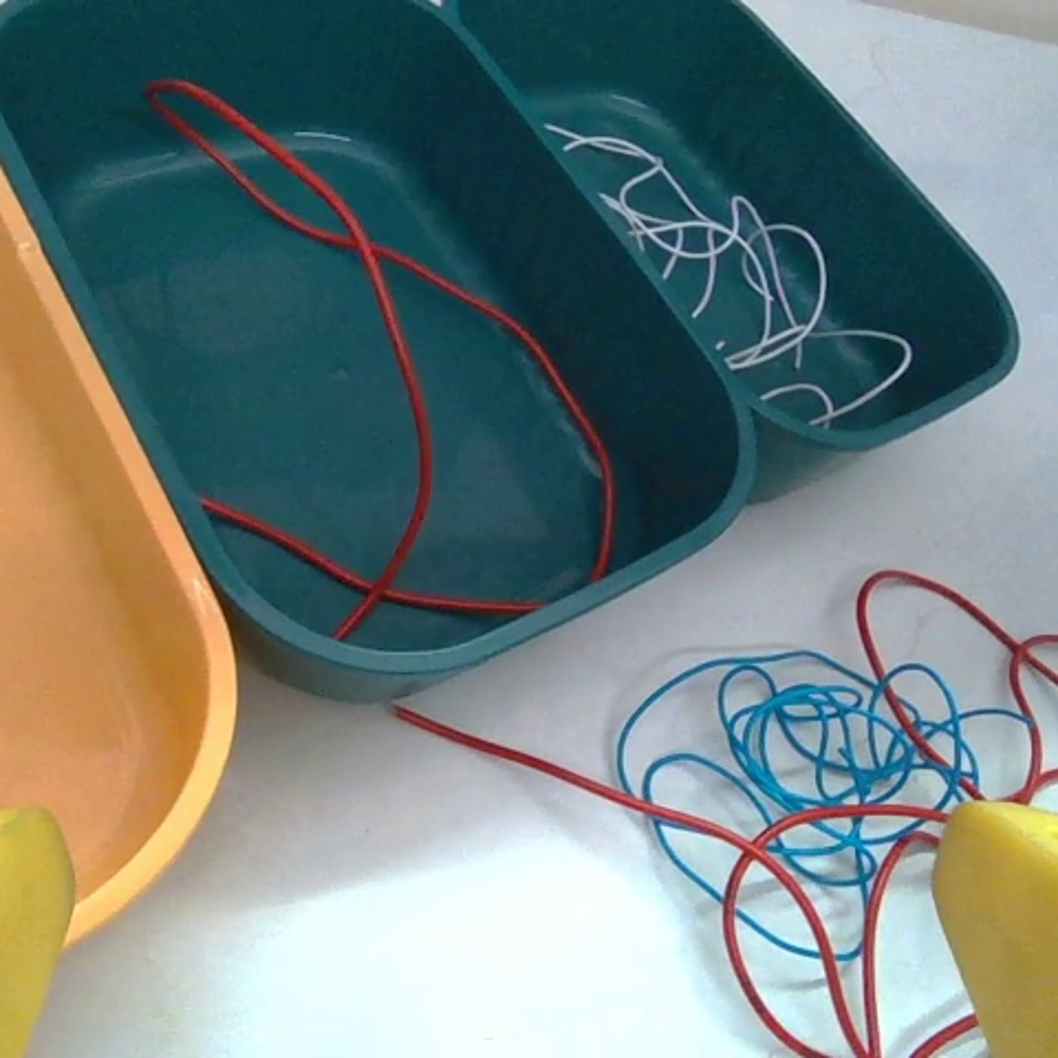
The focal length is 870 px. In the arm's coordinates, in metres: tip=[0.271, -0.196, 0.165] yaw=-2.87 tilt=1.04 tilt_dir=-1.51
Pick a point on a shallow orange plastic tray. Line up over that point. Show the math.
Shallow orange plastic tray: at (3, 627)
Going straight down, the gripper lands at: (301, 969)
Error right in the image ≈ -0.087 m
Error up in the image ≈ 0.078 m
Image right, in the arm's axes = (cos(yaw), sin(yaw)) = (cos(-2.87), sin(-2.87)) = (-0.963, -0.268)
Image up, in the arm's axes = (-sin(yaw), cos(yaw)) = (0.268, -0.963)
Move = error right * image right + error up * image up = -0.087 * (-0.963, -0.268) + 0.078 * (0.268, -0.963) = (0.105, -0.052) m
Target = tip + move = (0.271, -0.196) + (0.105, -0.052) = (0.376, -0.248) m
Distance to move = sqrt(0.105^2 + (-0.052)^2) = 0.117 m
Lined up already (within 0.02 m)? 0.117 >= 0.02, so no
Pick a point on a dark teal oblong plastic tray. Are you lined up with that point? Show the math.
Dark teal oblong plastic tray: at (236, 336)
Going straight down, the gripper lands at: (301, 969)
Error right in the image ≈ -0.044 m
Error up in the image ≈ 0.191 m
Image right, in the arm's axes = (cos(yaw), sin(yaw)) = (cos(-2.87), sin(-2.87)) = (-0.963, -0.268)
Image up, in the arm's axes = (-sin(yaw), cos(yaw)) = (0.268, -0.963)
Move = error right * image right + error up * image up = -0.044 * (-0.963, -0.268) + 0.191 * (0.268, -0.963) = (0.094, -0.172) m
Target = tip + move = (0.271, -0.196) + (0.094, -0.172) = (0.365, -0.368) m
Distance to move = sqrt(0.094^2 + (-0.172)^2) = 0.196 m
Lined up (within 0.02 m)? 0.196 >= 0.02, so no
